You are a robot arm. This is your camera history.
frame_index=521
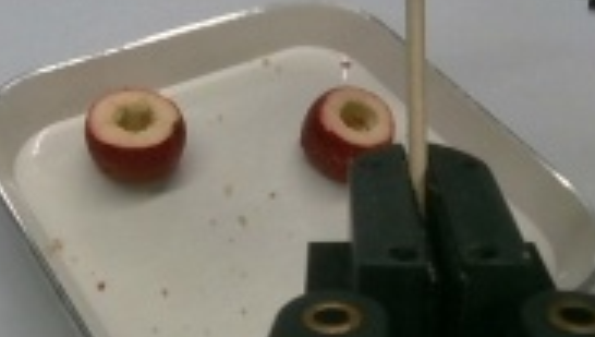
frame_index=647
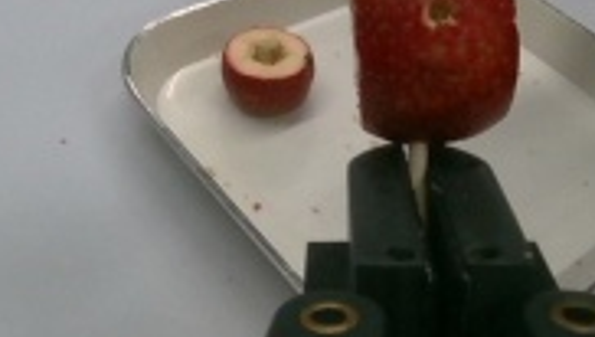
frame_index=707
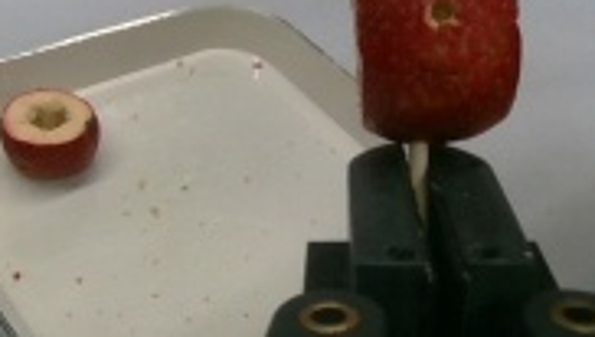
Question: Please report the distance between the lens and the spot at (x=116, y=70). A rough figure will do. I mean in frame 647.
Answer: 24 cm

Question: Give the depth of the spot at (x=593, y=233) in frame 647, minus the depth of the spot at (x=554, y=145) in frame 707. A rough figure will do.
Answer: -10 cm

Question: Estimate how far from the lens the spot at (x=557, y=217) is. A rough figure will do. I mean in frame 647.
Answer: 21 cm

